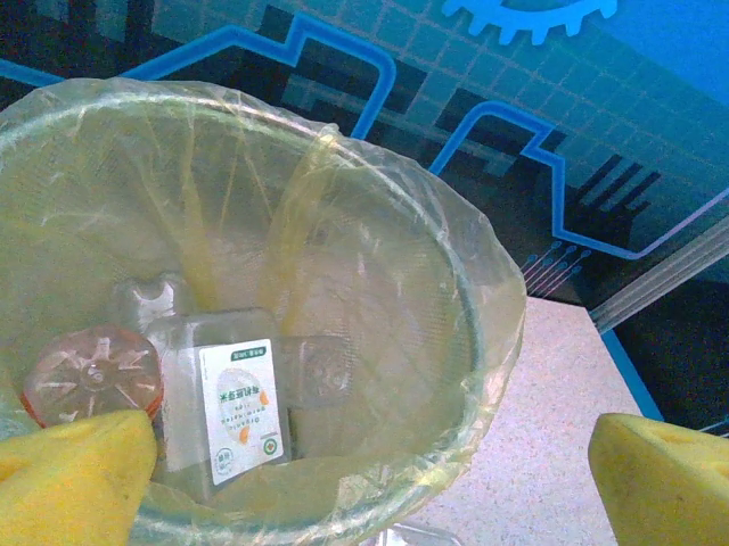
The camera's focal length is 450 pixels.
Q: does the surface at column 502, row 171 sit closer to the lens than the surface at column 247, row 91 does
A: No
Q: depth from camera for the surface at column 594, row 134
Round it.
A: About 56 cm
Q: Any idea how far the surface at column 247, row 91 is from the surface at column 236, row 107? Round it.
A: About 18 cm
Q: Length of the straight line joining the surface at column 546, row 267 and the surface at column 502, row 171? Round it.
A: About 26 cm
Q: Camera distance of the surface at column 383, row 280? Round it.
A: About 32 cm
